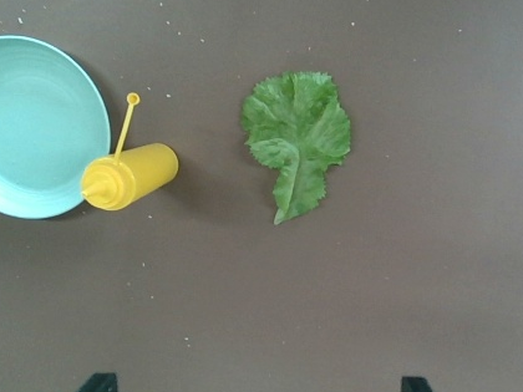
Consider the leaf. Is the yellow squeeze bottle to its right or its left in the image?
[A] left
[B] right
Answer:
A
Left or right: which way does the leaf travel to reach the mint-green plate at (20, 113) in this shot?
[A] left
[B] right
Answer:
A
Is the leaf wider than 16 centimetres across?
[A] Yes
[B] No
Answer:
B
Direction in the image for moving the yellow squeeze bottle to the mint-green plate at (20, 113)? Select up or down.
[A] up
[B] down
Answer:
A
